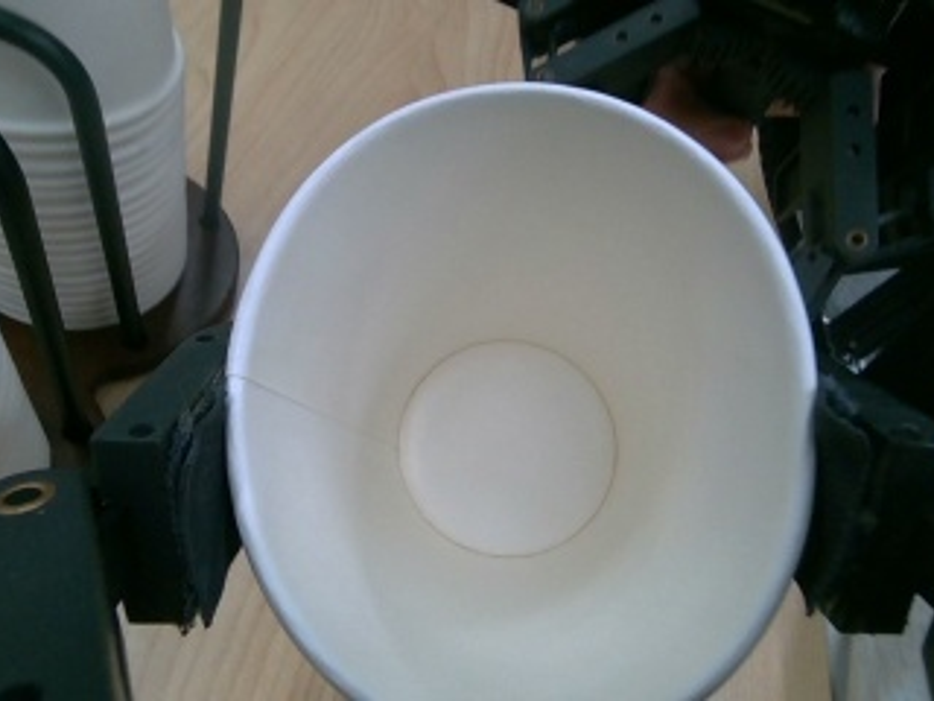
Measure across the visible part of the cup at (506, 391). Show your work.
Actual span: about 7.4 cm
Edges: (229, 391), (812, 391)
Span in the image = 812 - 229 = 583 px
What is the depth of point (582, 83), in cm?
17.1
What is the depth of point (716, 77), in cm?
17.8
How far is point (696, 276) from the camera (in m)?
0.090
